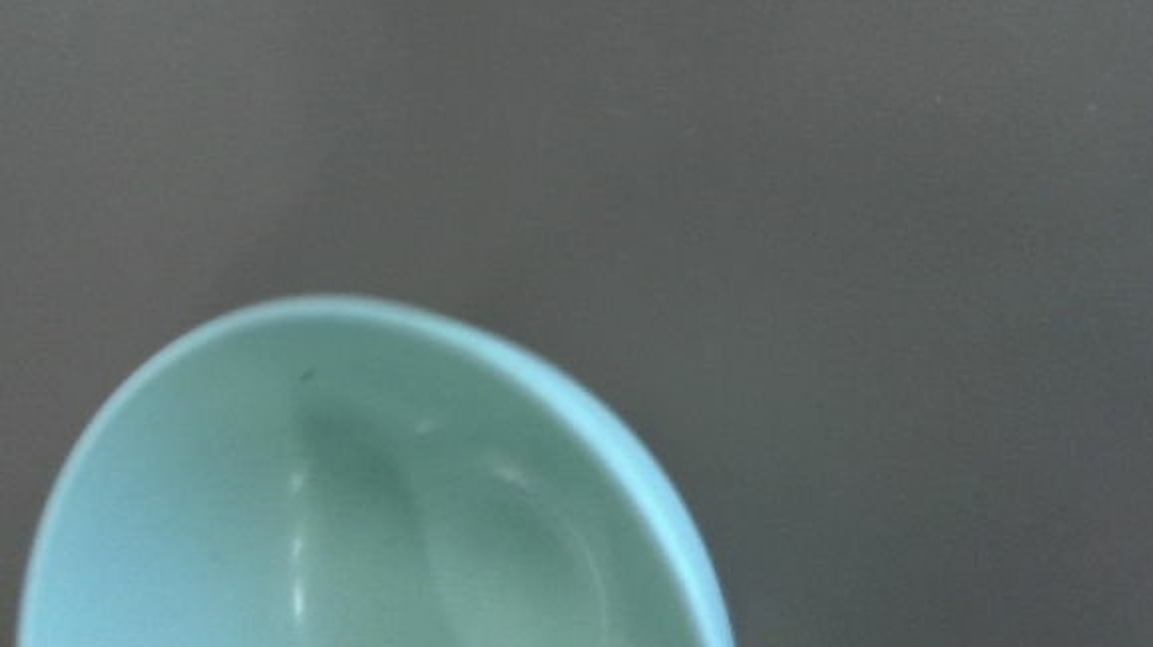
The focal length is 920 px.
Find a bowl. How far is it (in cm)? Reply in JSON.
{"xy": [359, 534], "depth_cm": 20.0}
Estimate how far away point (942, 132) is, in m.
0.186
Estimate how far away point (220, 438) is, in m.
0.181
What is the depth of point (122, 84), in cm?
25.1
